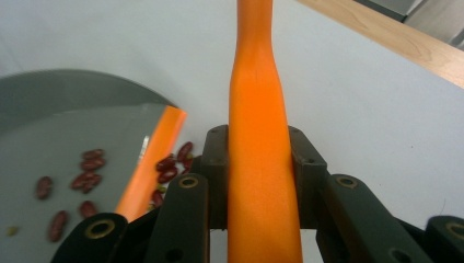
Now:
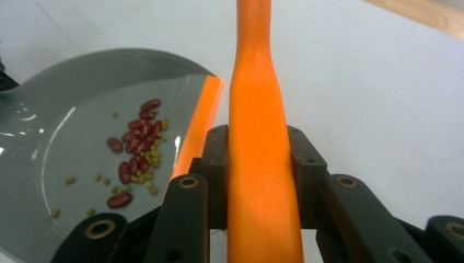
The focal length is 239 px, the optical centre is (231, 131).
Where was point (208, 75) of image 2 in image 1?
[168, 105]
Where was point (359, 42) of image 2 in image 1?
[338, 73]
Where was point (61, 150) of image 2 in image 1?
out of view
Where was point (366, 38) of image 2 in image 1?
[345, 69]
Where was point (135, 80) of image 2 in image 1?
[82, 106]
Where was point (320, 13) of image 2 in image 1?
[298, 37]
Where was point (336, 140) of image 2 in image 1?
hidden
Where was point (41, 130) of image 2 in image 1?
out of view
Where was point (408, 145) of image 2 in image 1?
hidden
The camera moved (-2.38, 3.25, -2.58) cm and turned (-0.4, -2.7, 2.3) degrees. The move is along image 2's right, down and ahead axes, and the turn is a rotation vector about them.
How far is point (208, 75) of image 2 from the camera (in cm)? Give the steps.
Match in image 1: (168, 105)
Lens distortion: small
Without the rotation = (168, 105) rotated by (0.4, 2.7, -2.3) degrees = (179, 106)
Parallax in y = 106 - 75 = 31 px
Pixels from centre = 106 - 131 = -25 px
Depth = (focal length * move down - pixels from centre * move ahead) / parallax = (239 * 3.25 - (-25) * (-2.58)) / 31 = (776.75 - 64.5) / 31 = 712.25 / 31 = 23.0 cm
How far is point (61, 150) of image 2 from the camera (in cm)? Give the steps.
Match in image 1: out of view, so can't triangulate
Estimated depth ~ 19.3 cm
